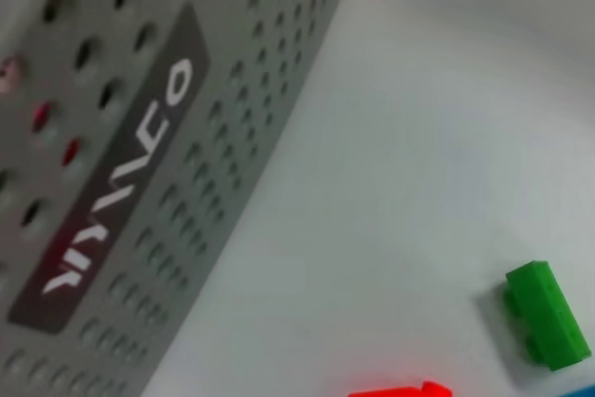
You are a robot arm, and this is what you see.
Q1. What length does the green block at (x=534, y=298) have (centimeters)? Spell it out.
A1. three centimetres

Q2. Pick the nearer of the green block at (x=534, y=298) and the black rectangular label at (x=76, y=253).
A2. the black rectangular label

